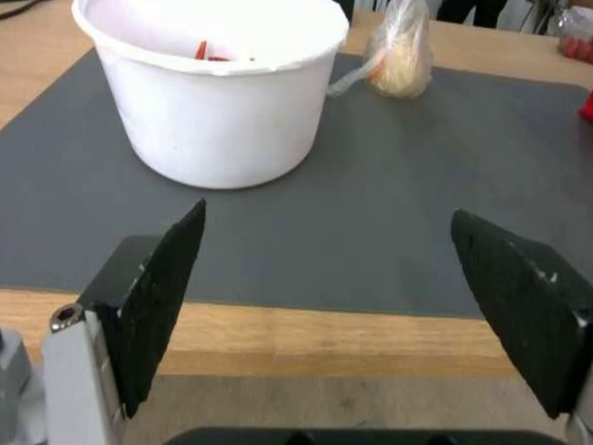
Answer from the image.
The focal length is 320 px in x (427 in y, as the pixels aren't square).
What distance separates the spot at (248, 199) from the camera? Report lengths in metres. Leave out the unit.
0.269
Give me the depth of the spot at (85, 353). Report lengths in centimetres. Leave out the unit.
6.8
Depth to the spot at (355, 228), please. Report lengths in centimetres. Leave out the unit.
26.2
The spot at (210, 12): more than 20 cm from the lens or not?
Yes
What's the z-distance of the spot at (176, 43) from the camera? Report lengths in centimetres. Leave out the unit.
35.8
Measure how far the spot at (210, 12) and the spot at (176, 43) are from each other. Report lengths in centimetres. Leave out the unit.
4.9
